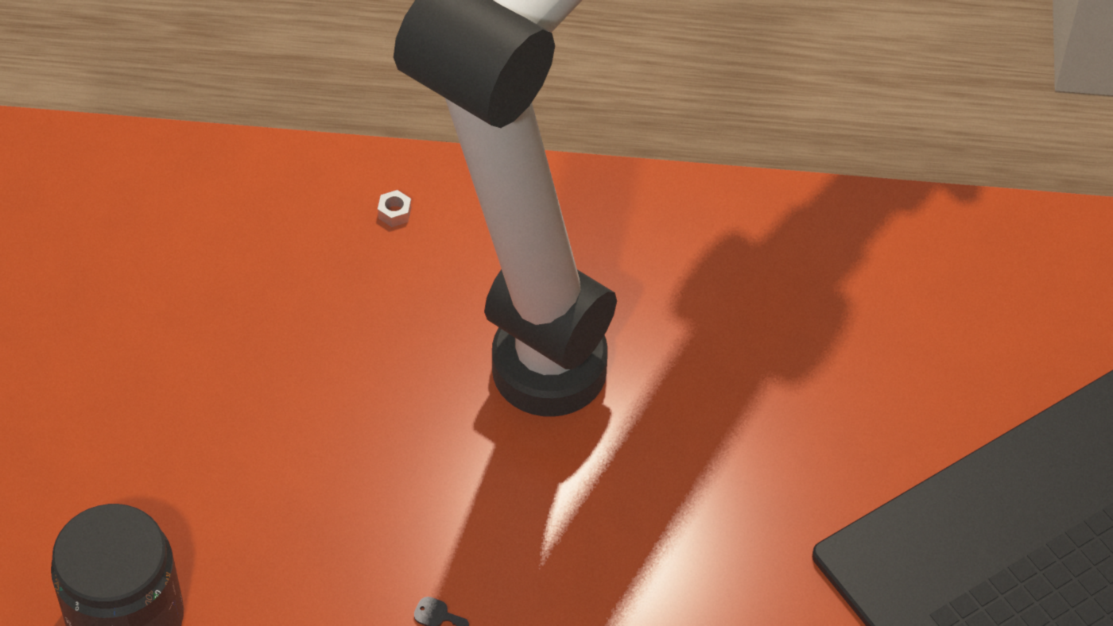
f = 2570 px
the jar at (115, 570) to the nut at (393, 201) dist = 0.46 m
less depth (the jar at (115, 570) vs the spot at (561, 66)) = The jar at (115, 570)
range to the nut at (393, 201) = 2.18 m
